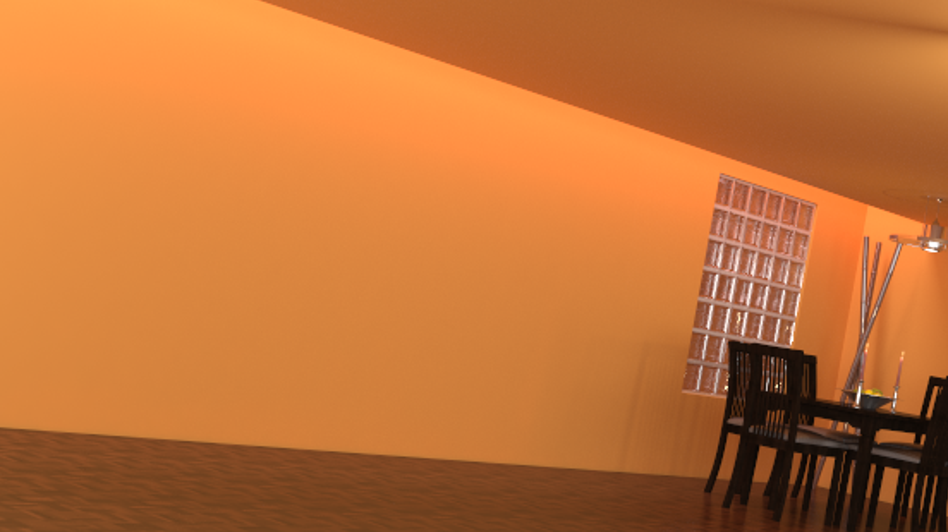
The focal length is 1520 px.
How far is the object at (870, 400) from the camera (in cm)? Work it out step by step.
Edges: (839, 401), (893, 401)
Physical size ≈ 27.5 cm
Size in the image = 893 − 839 = 54 px
Distance = focal length × physical size ÷ size in the image = 1520 × 27.5 ÷ 54 = 774.1 cm
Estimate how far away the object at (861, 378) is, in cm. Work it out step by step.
Edges: (867, 344), (856, 405)
Physical size ≈ 30.4 cm
Size in the image = √((867 − 856)² + (405 − 344)²) = 62 px
Distance = focal length × physical size ÷ size in the image = 1520 × 30.4 ÷ 62 = 745.3 cm
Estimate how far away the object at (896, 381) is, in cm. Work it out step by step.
Edges: (903, 352), (892, 409)
Physical size ≈ 30.6 cm
Size in the image = √((903 − 892)² + (409 − 352)²) = 58 px
Distance = focal length × physical size ÷ size in the image = 1520 × 30.6 ÷ 58 = 801.9 cm
